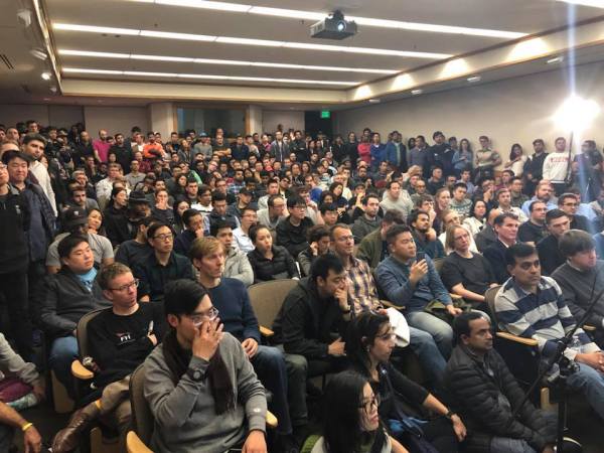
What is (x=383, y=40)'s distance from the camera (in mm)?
7211

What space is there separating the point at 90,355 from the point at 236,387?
0.85 meters

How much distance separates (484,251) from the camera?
3.69 meters

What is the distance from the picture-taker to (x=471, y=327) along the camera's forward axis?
7.02ft

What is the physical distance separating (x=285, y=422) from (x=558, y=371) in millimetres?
1179

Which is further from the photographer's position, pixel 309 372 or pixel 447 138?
pixel 447 138

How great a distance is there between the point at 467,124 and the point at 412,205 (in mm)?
5189

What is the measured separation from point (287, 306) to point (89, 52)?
722 cm

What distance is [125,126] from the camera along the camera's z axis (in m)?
12.4

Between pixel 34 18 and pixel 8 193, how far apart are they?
8.33 ft

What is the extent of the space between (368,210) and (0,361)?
11.7 feet

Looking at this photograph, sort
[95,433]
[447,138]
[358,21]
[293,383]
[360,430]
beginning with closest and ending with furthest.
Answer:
[360,430], [95,433], [293,383], [358,21], [447,138]

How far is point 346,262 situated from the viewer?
10.1 feet

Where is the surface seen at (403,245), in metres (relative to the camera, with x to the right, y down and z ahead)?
(0.69, 0.13, 3.09)

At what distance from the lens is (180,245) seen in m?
3.78

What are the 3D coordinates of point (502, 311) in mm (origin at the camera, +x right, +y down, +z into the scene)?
(1185, 502, 2652)

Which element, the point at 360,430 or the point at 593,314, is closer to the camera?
the point at 360,430

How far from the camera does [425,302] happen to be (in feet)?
10.2

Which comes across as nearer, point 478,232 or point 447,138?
point 478,232

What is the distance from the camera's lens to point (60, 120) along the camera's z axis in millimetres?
11898

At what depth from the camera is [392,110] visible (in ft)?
40.0

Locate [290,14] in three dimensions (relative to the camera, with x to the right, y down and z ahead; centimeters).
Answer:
(-15, -275, 582)

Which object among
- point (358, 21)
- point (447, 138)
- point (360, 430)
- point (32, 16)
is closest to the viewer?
point (360, 430)
